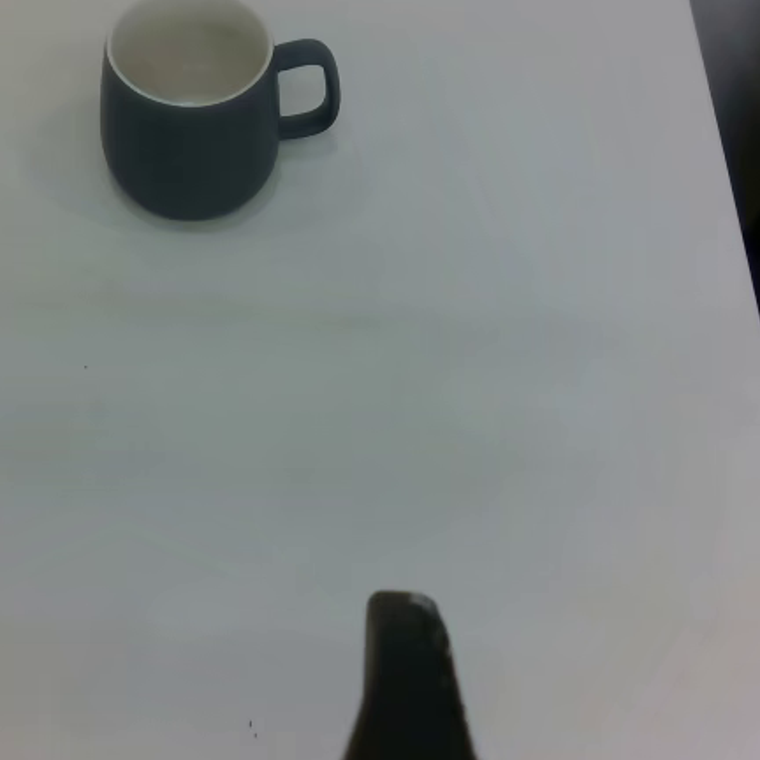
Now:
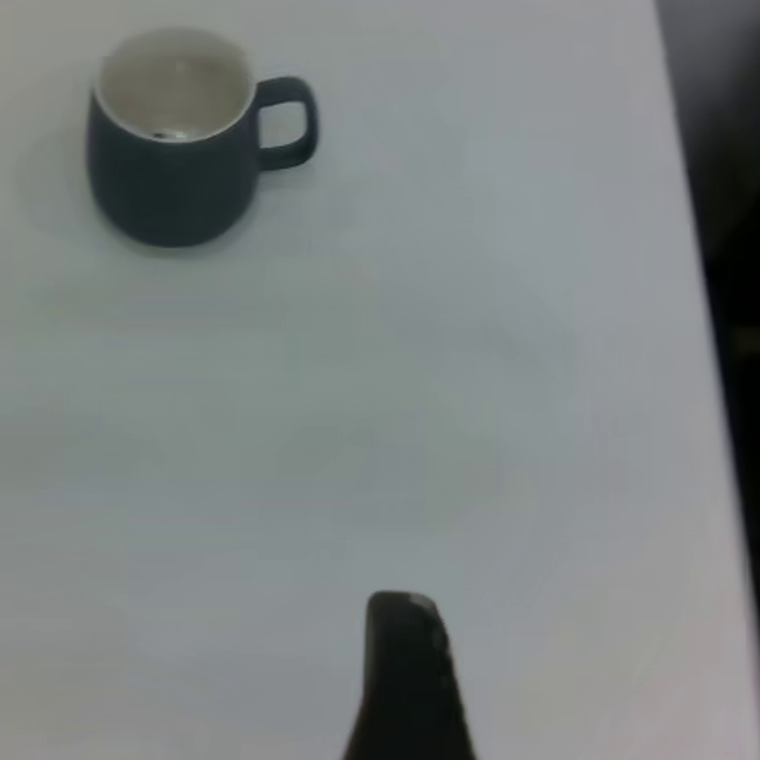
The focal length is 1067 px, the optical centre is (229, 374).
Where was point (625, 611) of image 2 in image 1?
[673, 584]
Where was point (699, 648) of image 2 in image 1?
[752, 621]
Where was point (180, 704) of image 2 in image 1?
[209, 688]
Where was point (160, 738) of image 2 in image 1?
[190, 723]
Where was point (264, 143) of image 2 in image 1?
[285, 110]
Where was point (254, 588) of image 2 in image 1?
[283, 567]
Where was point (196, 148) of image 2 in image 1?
[211, 114]
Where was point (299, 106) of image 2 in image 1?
[319, 69]
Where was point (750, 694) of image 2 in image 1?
out of view
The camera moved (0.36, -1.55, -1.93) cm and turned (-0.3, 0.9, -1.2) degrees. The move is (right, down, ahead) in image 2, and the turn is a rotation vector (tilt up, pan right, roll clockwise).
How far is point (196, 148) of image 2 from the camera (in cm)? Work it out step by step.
Same point in image 1: (211, 114)
Lens distortion: small
Without the rotation = (211, 114) rotated by (0.3, -0.9, 1.2) degrees = (200, 107)
Shift in y = 107 − 148 = -41 px
Pixels from centre = 107 − 374 = -267 px
Depth = (focal length × move down − pixels from centre × move ahead) ÷ shift = (1067 × (-1.55) − (-267) × (-1.93)) ÷ (-41) = (-1653.85 − 515.31) ÷ (-41) = -2169.16 ÷ (-41) = 52.9 cm
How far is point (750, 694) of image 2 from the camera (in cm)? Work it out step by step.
Same point in image 1: out of view, so can't triangulate
Depth by eye ≈ 49.9 cm
